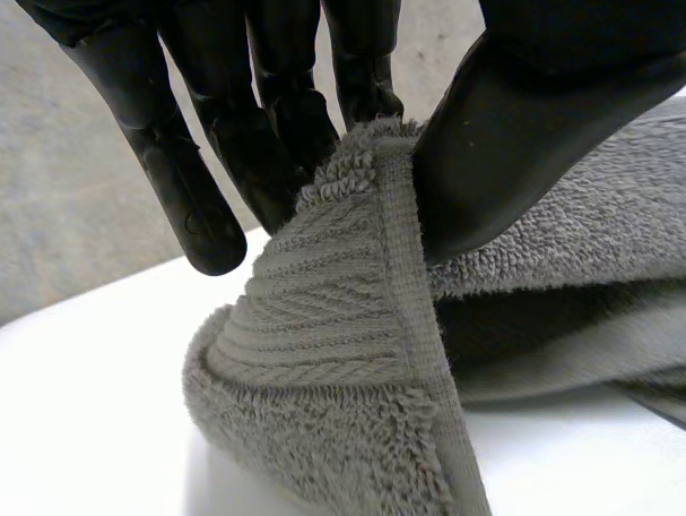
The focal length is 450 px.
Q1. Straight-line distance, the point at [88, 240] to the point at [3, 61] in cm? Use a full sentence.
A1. The point at [88, 240] and the point at [3, 61] sit about 21.3 centimetres from each other.

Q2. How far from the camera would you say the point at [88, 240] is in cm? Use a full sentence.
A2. The point at [88, 240] has a depth from the camera of 56.3 centimetres.

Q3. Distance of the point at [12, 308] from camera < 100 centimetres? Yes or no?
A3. yes

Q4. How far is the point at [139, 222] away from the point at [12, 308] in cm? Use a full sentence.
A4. A straight line from the point at [139, 222] to the point at [12, 308] would be 18.8 centimetres long.

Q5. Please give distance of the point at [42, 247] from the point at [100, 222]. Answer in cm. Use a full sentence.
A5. The 3D distance between the point at [42, 247] and the point at [100, 222] comes to 7.4 centimetres.

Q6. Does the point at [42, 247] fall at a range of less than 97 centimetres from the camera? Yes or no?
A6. yes

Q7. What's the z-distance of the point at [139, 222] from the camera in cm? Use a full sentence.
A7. The scene depth at the point at [139, 222] is 57.6 centimetres.

